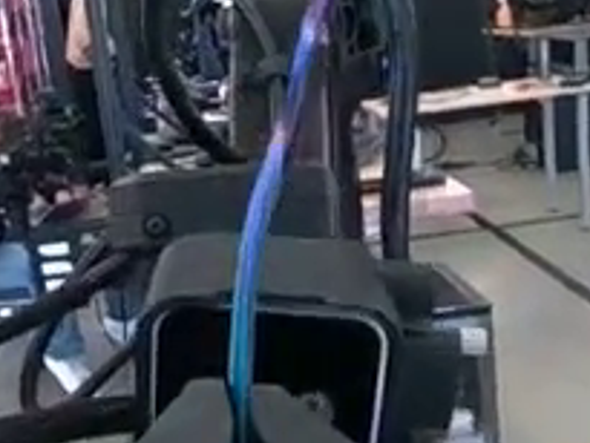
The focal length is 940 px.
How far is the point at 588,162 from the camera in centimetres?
525.2

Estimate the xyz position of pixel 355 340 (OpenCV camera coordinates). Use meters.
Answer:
(0.011, 0.022, 0.176)

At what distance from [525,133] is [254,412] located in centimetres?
592.8

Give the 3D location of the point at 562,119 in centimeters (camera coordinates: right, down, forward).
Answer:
(147.6, -56.8, 559.4)

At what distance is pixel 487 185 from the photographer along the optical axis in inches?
224.41

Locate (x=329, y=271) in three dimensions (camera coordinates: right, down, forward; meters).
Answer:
(0.006, 0.010, 0.188)

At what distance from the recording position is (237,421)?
0.309ft

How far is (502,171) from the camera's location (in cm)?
593.2

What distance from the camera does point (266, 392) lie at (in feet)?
0.336

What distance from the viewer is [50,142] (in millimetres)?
3051

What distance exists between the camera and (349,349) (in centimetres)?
17.7

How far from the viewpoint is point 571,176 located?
5670 millimetres

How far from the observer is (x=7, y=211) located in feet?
10.331
